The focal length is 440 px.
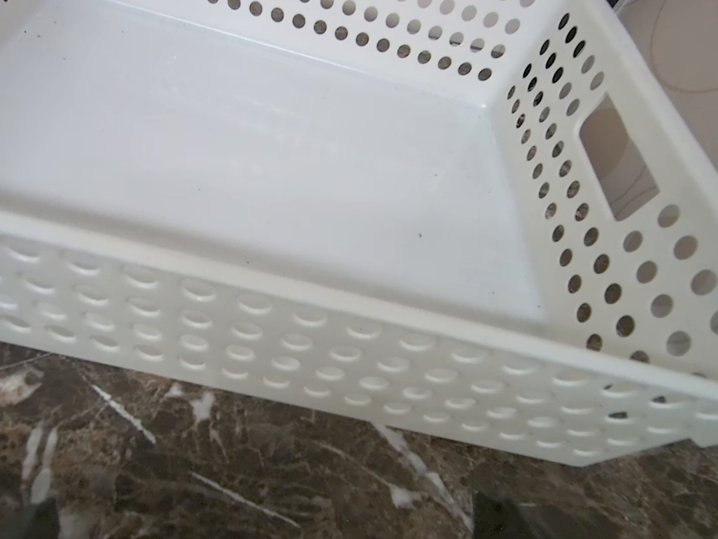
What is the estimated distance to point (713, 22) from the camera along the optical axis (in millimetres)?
348

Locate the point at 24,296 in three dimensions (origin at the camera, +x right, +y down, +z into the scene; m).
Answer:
(-0.097, 0.007, 0.110)

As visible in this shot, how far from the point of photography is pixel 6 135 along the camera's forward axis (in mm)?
183

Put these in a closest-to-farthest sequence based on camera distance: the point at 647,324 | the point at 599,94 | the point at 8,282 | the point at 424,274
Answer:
1. the point at 8,282
2. the point at 647,324
3. the point at 424,274
4. the point at 599,94

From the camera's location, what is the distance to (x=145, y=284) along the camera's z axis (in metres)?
0.10

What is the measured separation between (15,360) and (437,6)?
296 mm

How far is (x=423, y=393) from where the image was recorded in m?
0.15

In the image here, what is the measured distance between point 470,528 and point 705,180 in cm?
14.9

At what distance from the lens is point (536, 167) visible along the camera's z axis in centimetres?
27.9

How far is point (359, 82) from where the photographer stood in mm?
305

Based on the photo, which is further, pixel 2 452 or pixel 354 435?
pixel 354 435

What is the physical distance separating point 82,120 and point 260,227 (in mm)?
108

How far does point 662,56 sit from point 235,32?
314 millimetres

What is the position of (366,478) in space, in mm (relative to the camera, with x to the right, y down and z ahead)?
(2, 72, 166)

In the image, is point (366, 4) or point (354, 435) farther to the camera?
point (366, 4)

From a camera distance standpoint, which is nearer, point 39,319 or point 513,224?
point 39,319

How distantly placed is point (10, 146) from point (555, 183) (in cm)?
27.9

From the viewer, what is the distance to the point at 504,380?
0.14 meters

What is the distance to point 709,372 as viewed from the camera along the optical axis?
0.17 m

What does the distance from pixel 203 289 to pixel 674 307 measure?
0.17 meters

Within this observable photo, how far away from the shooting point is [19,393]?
13.2cm

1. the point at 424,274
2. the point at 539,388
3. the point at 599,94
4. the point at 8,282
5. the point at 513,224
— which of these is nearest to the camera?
the point at 8,282

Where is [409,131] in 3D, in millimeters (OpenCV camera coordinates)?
(29, -82, 293)
